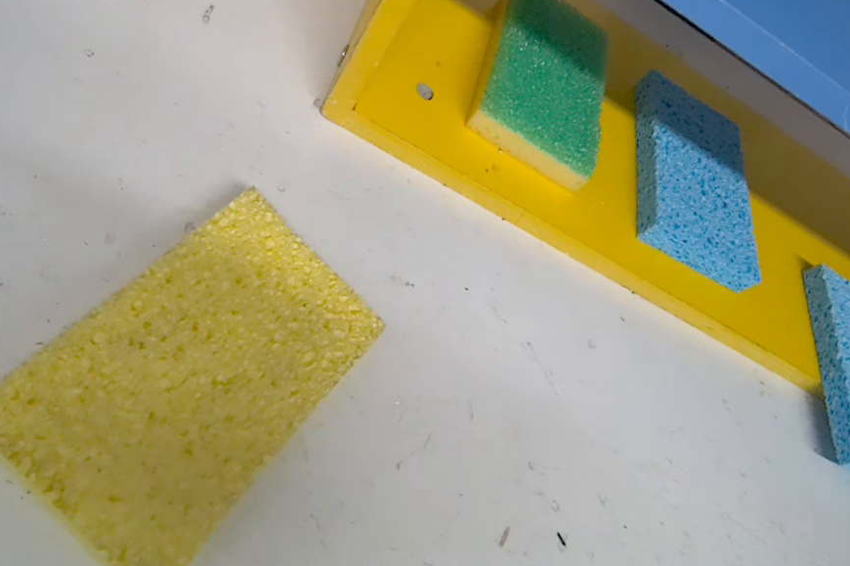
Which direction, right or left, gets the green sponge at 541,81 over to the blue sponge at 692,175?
Right.
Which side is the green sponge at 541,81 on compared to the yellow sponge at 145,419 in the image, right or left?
Right.
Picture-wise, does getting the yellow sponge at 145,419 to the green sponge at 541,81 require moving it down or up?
Up.
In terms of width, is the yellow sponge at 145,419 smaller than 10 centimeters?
Yes.
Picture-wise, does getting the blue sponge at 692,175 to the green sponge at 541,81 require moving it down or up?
Up.
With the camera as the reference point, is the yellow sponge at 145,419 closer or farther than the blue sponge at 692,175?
Closer.
